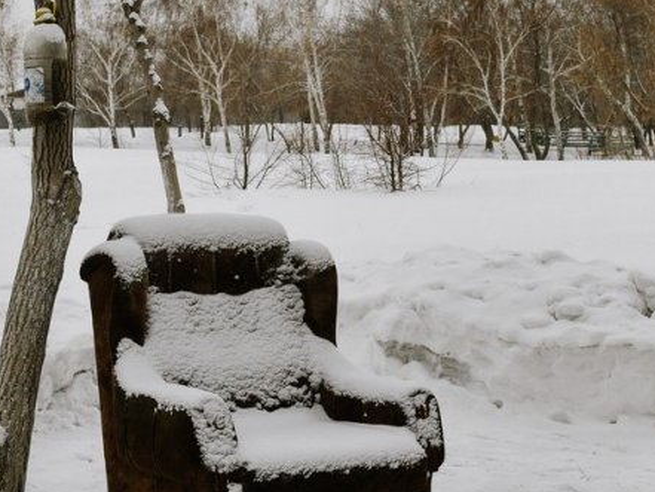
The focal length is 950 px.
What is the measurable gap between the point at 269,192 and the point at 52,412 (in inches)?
389

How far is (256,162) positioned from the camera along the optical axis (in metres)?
20.8

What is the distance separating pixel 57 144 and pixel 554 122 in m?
26.3

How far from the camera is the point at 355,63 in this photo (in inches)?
1227

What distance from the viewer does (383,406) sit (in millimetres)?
4034

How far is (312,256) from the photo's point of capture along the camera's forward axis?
184 inches

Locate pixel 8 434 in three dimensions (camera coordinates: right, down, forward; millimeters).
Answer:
(-1385, 816, 4199)

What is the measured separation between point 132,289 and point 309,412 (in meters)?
0.97

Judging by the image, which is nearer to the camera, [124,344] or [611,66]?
[124,344]

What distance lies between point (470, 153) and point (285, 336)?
29.3 meters

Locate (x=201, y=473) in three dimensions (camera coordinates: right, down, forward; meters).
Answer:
(-0.46, 0.84, 3.56)

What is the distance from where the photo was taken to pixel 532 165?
19.0m

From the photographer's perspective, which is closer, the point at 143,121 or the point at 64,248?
the point at 64,248

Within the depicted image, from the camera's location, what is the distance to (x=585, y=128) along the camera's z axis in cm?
3200

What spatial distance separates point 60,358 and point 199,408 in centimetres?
267

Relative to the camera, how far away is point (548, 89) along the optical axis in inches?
1191

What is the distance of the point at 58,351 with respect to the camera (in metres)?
6.04

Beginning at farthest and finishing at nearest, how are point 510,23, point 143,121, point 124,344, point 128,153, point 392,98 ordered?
point 143,121
point 510,23
point 128,153
point 392,98
point 124,344

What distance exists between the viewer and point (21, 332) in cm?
424

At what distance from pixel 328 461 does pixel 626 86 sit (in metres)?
26.0

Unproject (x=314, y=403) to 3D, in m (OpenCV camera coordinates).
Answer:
(-0.06, 0.72, 4.43)

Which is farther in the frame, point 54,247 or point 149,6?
point 149,6

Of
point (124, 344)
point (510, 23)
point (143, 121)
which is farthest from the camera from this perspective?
point (143, 121)
